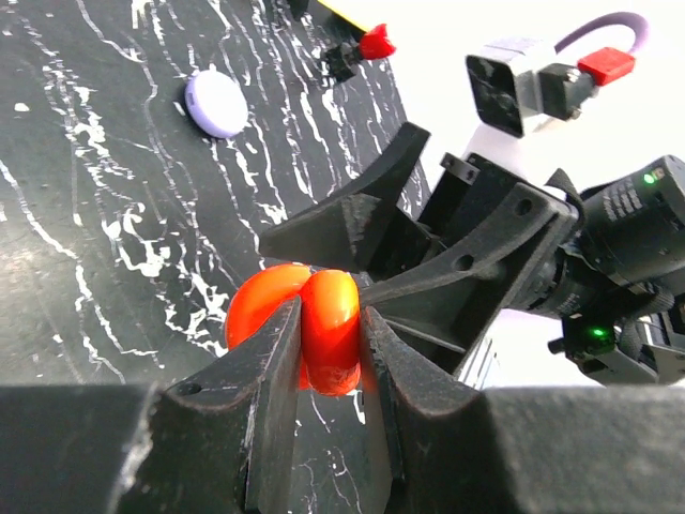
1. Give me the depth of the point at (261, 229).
34.1 cm
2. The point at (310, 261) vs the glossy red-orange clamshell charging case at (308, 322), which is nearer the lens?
the glossy red-orange clamshell charging case at (308, 322)
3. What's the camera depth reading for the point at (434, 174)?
70.7 cm
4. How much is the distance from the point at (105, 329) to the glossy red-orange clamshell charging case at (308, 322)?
14.4 cm
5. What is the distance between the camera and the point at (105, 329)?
22.3 cm
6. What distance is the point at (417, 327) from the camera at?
19.2 cm
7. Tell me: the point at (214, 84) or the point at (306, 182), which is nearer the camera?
the point at (214, 84)
